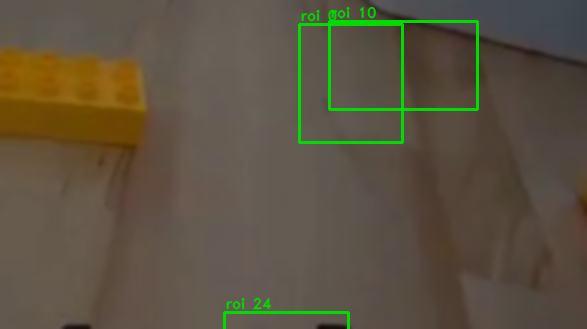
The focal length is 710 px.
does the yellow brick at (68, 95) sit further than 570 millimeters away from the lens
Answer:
Nope.
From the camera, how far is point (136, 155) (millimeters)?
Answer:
287 millimeters.
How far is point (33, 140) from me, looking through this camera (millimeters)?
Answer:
274 millimeters.
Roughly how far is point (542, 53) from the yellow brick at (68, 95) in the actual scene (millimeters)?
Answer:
315 millimeters.
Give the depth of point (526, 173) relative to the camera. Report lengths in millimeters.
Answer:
372 millimeters.
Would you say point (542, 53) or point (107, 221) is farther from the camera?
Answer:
Point (542, 53).
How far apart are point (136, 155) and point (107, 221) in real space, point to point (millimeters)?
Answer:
41 millimeters.
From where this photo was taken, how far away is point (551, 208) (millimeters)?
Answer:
355 millimeters.
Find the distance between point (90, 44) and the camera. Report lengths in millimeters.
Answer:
337 millimeters.
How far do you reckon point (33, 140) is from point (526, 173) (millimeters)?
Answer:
236 millimeters.
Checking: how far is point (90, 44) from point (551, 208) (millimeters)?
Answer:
229 millimeters.
